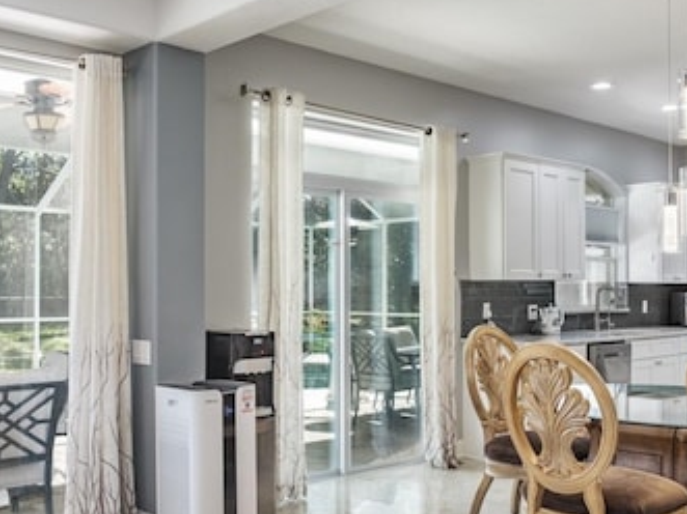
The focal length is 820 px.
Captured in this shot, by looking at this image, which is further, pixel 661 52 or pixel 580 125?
pixel 580 125

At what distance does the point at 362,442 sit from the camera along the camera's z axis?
5894 millimetres

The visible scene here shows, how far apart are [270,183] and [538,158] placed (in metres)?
2.63

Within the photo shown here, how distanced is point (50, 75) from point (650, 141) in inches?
253

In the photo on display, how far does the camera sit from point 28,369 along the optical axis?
4.19m

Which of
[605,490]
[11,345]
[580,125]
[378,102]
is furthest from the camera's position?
[580,125]

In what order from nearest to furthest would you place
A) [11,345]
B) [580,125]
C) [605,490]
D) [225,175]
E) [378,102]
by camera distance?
[605,490]
[11,345]
[225,175]
[378,102]
[580,125]

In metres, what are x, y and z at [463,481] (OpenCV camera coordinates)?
(0.80, 1.51, 5.53)

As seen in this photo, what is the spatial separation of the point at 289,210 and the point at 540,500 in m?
2.37

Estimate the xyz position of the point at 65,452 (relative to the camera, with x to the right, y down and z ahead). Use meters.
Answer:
(-1.46, 1.03, 4.23)

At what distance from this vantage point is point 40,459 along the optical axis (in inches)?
167

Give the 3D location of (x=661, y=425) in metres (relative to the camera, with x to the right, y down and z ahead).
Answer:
(1.27, 0.68, 3.34)

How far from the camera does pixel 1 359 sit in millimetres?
4113

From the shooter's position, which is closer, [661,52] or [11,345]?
[11,345]

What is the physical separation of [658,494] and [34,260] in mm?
3145

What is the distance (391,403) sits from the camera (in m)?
6.09

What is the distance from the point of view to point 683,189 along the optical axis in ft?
13.2

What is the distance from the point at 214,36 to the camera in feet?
13.7

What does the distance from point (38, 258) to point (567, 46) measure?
349cm

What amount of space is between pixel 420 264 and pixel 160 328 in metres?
2.36

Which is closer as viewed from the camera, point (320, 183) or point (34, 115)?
point (34, 115)

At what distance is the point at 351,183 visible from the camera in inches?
227

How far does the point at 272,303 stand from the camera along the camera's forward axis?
16.1 ft
